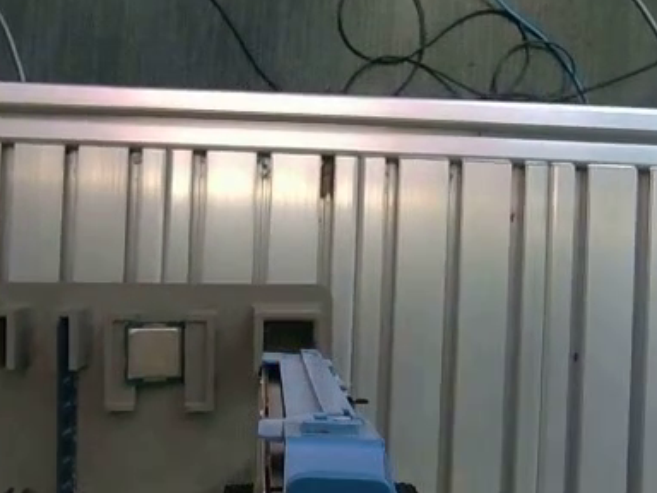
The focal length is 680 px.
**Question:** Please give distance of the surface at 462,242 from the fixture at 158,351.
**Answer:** approx. 199 mm

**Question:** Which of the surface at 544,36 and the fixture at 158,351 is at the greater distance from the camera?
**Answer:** the surface at 544,36

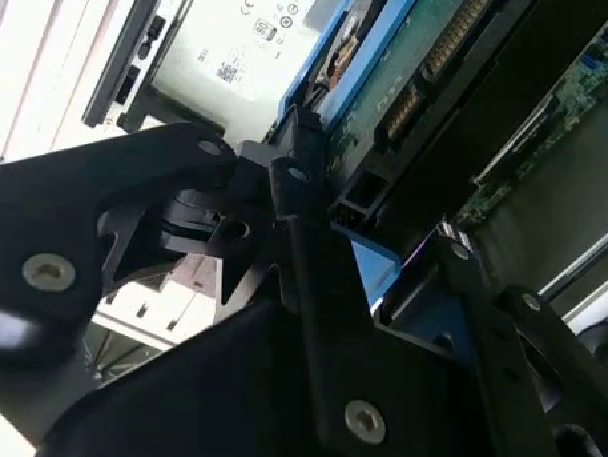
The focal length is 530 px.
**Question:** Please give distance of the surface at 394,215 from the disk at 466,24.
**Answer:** approx. 45 mm

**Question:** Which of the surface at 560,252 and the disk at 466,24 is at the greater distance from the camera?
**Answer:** the surface at 560,252

